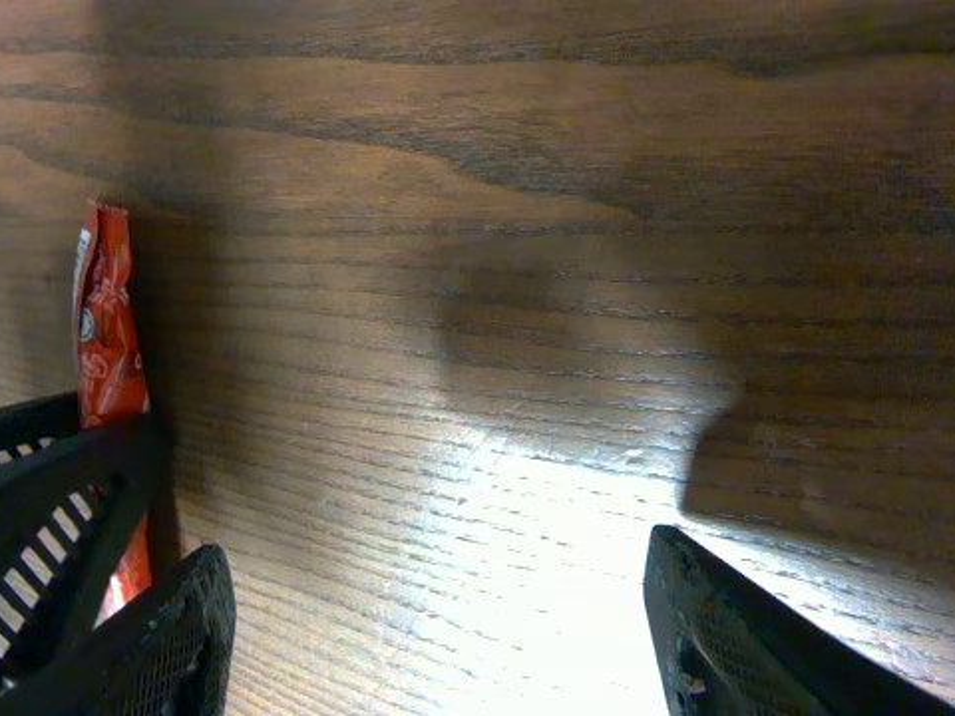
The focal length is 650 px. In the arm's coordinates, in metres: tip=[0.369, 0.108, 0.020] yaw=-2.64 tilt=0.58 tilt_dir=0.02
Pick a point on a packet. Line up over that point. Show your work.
Packet: at (112, 339)
Where the gripper would land: (506, 515)
Offset right in the image ≈ -0.093 m
Offset up in the image ≈ 0.028 m
Image right, in the arm's axes = (cos(yaw), sin(yaw)) = (cos(-2.64), sin(-2.64)) = (-0.877, -0.481)
Image up, in the arm's axes = (-sin(yaw), cos(yaw)) = (0.481, -0.877)
Move = offset right × image right + offset up × image up = -0.093 × (-0.877, -0.481) + 0.028 × (0.481, -0.877) = (0.095, 0.020) m
Target = tip + move = (0.369, 0.108) + (0.095, 0.020) = (0.464, 0.128) m
Distance to move = √(0.095² + 0.020²) = 0.097 m
Lined up before the move (within 0.02 m)? 0.097 ≥ 0.02, so no
